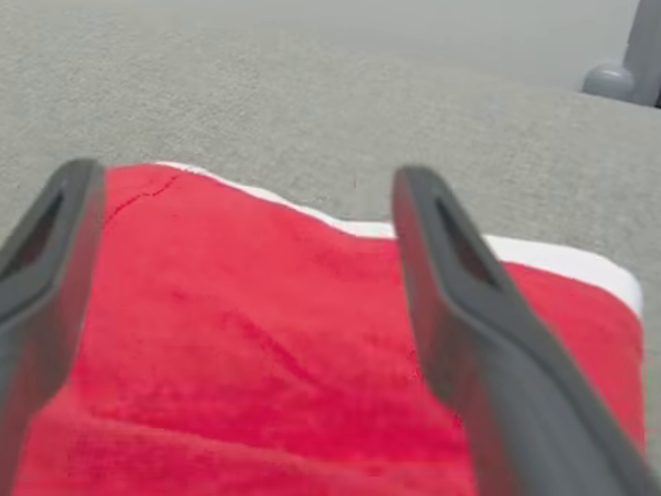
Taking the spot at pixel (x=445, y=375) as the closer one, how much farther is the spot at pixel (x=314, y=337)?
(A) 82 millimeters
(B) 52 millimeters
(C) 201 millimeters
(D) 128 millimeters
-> (A)
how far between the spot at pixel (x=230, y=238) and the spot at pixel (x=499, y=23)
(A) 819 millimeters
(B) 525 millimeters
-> (B)
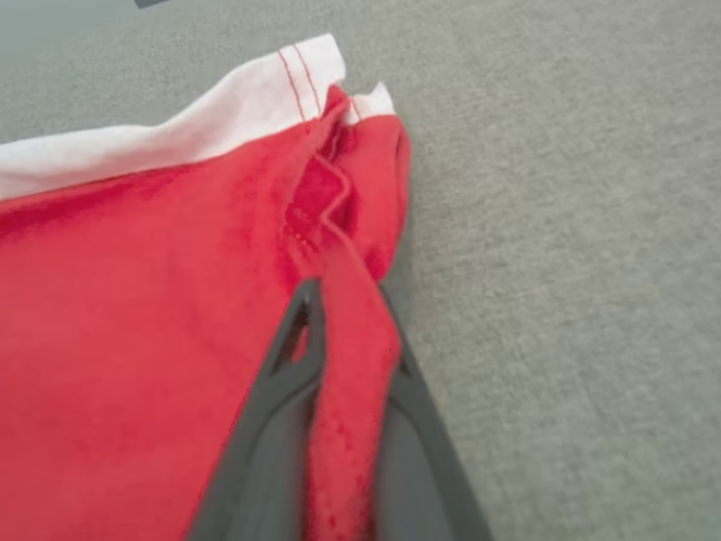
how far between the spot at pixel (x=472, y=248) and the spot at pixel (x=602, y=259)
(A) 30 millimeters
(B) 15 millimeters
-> (A)
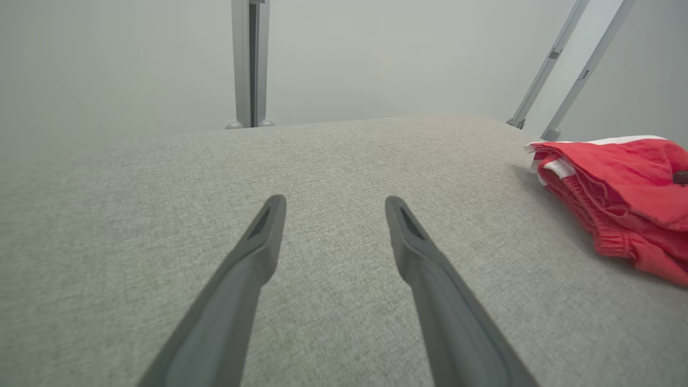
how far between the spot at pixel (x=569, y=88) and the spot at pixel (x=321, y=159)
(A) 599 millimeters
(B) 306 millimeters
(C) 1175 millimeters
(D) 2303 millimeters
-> (C)
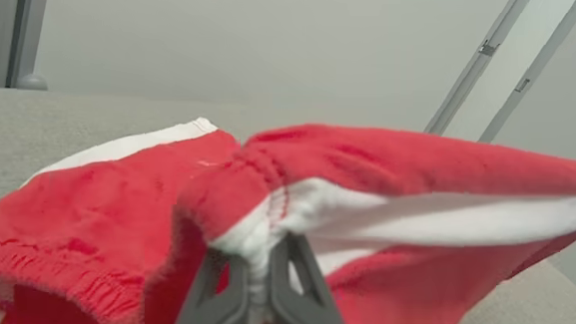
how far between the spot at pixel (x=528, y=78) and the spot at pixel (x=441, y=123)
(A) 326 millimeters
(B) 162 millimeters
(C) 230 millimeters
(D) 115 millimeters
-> (C)
